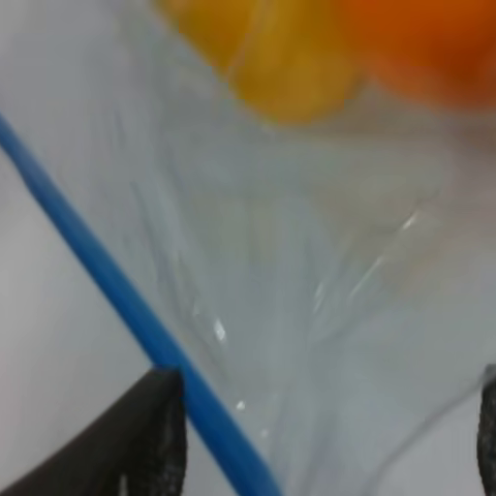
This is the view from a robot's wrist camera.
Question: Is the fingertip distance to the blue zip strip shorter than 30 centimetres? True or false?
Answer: true

